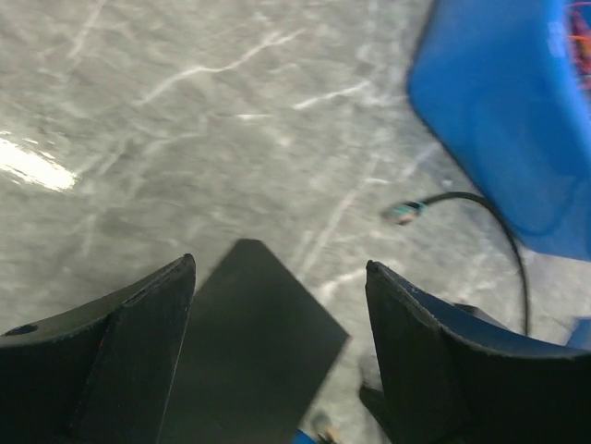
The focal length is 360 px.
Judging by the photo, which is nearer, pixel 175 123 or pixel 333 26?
pixel 175 123

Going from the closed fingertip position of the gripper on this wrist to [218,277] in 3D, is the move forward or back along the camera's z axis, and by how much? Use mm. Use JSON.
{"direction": "forward", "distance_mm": 55}

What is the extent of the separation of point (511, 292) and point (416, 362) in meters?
0.45

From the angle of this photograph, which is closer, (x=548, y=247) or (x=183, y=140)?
(x=183, y=140)

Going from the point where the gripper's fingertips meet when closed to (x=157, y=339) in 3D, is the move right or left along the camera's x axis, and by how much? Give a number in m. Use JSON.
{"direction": "left", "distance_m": 0.036}

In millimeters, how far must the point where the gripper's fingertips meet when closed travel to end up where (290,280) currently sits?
80

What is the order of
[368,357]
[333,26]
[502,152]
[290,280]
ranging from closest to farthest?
[290,280], [333,26], [368,357], [502,152]

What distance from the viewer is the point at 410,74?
319 mm

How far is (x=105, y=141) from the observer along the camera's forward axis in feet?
0.57

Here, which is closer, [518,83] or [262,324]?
[262,324]

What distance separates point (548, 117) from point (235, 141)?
0.722 ft

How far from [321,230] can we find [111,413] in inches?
7.52

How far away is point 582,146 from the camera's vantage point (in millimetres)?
259

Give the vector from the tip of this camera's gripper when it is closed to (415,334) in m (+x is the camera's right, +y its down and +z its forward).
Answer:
(0.036, 0.010, -0.059)

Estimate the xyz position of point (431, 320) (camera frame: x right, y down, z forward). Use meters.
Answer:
(0.033, 0.023, 0.086)

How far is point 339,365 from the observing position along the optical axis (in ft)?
0.89

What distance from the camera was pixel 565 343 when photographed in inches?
23.01

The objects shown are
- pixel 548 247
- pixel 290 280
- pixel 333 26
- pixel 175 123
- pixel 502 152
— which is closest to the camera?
pixel 175 123

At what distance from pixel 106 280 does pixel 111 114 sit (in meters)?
0.08

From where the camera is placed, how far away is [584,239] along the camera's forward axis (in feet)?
1.26

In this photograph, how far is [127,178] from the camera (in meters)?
0.18

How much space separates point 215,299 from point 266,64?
0.491ft

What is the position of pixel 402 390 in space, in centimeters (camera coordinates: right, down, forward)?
(3.0, 4.7, 10.1)

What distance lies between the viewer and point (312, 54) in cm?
25.6

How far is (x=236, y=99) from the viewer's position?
8.61 inches

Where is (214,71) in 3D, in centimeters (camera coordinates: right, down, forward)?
(-4.6, -8.9, 21.0)
